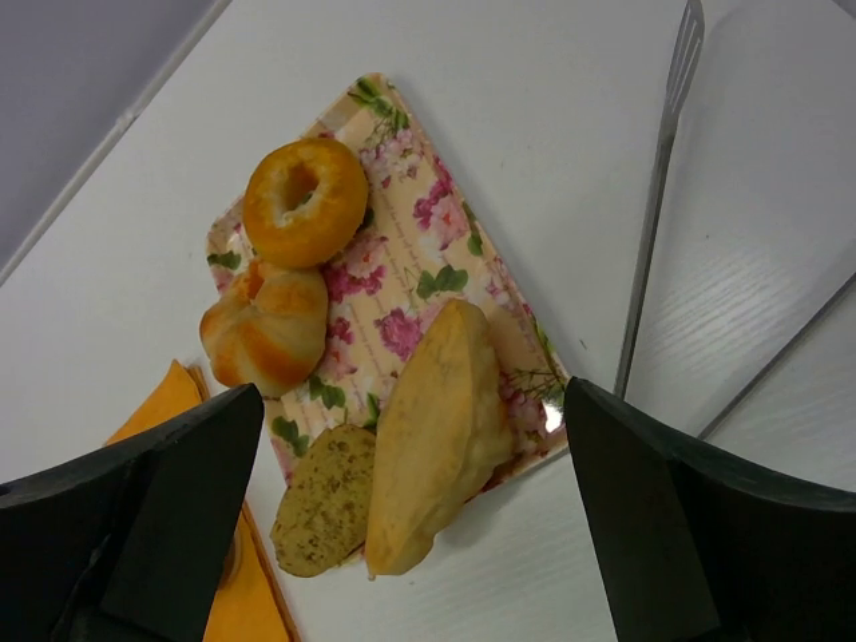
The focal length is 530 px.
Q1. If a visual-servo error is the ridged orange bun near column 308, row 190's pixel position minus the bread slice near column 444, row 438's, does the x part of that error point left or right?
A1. left

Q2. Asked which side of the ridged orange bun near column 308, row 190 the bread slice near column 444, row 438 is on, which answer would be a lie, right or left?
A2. left

